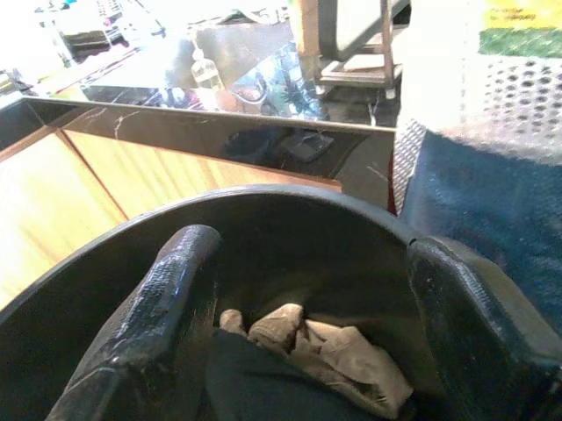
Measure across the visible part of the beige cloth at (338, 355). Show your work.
Actual size ≈ 13.2 cm
Opposite edges: (270, 313), (407, 398)
Apparent size = √((407 − 270)² + (398 − 313)²) = 161 px
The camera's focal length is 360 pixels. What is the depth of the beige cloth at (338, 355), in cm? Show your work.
Distance from the camera = focal length × actual size / apparent size = 360 × 13.2 / 161 = 29.5 cm
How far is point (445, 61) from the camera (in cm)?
20.6
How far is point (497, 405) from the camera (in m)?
0.06
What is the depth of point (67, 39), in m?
1.32
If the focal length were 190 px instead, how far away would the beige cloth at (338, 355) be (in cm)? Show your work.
Distance from the camera = focal length × actual size / apparent size = 190 × 13.2 / 161 = 15.6 cm
